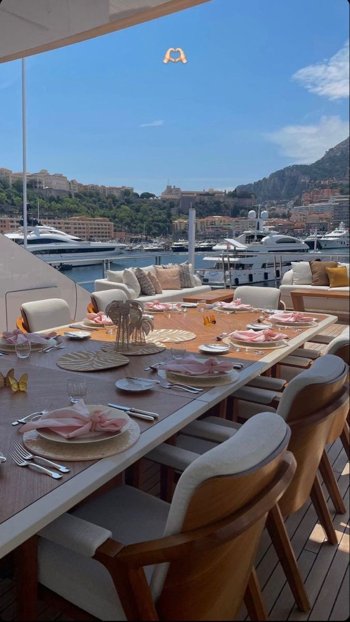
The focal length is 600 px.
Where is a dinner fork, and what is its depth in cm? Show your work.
Position in the image: (32, 456)
Endpoints: (14, 447), (68, 471)
Size in pixels = sqrt((68 - 14)^2 + (471 - 447)^2) = 59 px
True size: about 18.1 cm
Depth = focal length * true size / size in pixels = 600 * 18.1 / 59 = 184.1 cm
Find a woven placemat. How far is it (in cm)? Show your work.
Position in the image: (80, 448)
Endpoints: (27, 448), (137, 439)
Size in pixels = sqrt((137 - 27)^2 + (448 - 439)^2) = 110 px
True size: about 34.2 cm
Depth = focal length * true size / size in pixels = 600 * 34.2 / 110 = 186.5 cm
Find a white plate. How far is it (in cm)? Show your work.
Position in the image: (91, 435)
Endpoints: (43, 437), (130, 419)
Size in pixels = sqrt((130 - 43)^2 + (437 - 419)^2) = 89 px
True size: about 28.1 cm
Depth = focal length * true size / size in pixels = 600 * 28.1 / 89 = 189.4 cm
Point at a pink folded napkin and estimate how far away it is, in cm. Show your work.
Position in the image: (76, 422)
Endpoints: (22, 425), (126, 420)
Size in pixels = sqrt((126 - 22)^2 + (425 - 420)^2) = 104 px
True size: about 33.3 cm
Depth = focal length * true size / size in pixels = 600 * 33.3 / 104 = 192.1 cm
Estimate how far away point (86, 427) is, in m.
1.91
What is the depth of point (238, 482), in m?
1.50
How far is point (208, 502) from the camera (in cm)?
149.6
